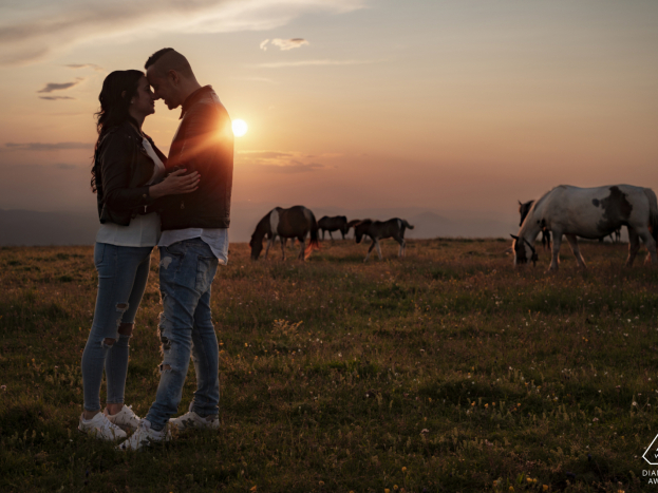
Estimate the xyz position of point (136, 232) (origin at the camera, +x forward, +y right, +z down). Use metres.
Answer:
(3.74, -1.48, -0.11)

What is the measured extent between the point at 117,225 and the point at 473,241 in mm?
28949

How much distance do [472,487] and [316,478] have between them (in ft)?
3.61

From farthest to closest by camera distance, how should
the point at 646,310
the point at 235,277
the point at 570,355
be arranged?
the point at 235,277
the point at 646,310
the point at 570,355

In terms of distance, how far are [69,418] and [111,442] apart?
84cm

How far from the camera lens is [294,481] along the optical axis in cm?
342

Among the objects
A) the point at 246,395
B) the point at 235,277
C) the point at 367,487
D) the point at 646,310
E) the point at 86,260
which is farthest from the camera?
the point at 86,260

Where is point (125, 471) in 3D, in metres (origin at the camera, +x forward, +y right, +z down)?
(3.53, -1.49, 1.64)

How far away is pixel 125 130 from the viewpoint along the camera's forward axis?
146 inches

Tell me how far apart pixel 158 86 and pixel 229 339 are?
4.26 metres

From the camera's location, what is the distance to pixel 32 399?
4728mm

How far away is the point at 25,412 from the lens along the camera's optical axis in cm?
441

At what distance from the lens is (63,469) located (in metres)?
3.63

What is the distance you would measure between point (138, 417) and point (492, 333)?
520 cm

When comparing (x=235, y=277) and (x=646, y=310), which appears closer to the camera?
(x=646, y=310)

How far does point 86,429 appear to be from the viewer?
4026 millimetres

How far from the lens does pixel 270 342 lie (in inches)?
265

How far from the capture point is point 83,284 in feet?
38.9

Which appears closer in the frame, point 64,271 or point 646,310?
point 646,310

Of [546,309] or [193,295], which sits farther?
[546,309]

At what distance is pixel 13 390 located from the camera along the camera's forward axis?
516cm

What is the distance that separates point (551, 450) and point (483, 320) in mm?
4400

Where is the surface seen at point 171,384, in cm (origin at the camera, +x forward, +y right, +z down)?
(380, -123, 109)
